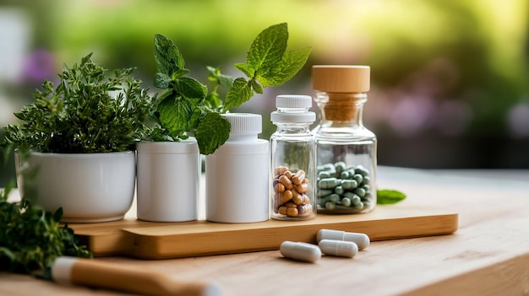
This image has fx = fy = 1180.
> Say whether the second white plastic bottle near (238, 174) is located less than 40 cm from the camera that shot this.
No.
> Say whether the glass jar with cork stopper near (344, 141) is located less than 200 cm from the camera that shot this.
Yes.
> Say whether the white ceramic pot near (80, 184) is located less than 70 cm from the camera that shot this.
No.
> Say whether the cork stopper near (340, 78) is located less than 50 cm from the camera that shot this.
No.
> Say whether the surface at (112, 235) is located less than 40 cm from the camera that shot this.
No.
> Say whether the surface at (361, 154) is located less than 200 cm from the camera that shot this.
Yes.
